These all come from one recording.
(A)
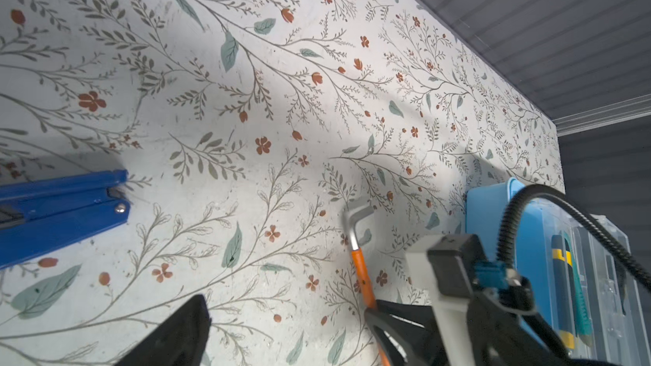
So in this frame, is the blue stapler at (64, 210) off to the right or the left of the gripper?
left
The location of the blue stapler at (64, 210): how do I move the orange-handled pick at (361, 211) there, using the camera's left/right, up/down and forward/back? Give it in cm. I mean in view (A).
19.1cm to the left, 3.0cm up, 15.6cm back
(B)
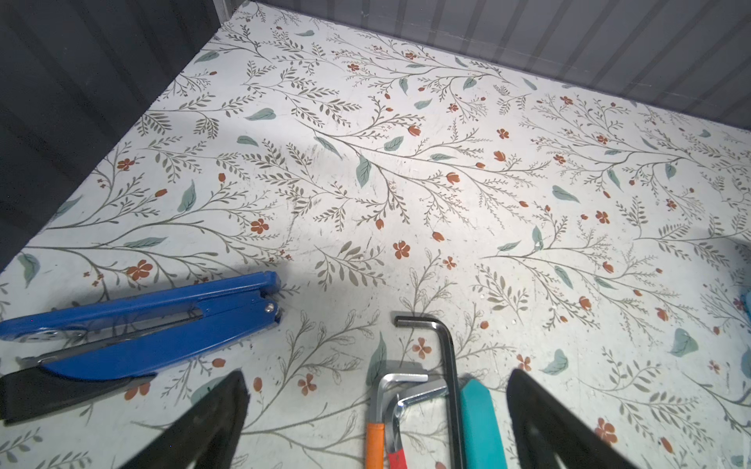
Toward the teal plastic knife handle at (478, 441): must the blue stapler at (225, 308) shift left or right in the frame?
right
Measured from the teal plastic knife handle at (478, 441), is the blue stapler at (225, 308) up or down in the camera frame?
up
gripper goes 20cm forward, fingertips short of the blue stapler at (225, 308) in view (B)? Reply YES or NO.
NO
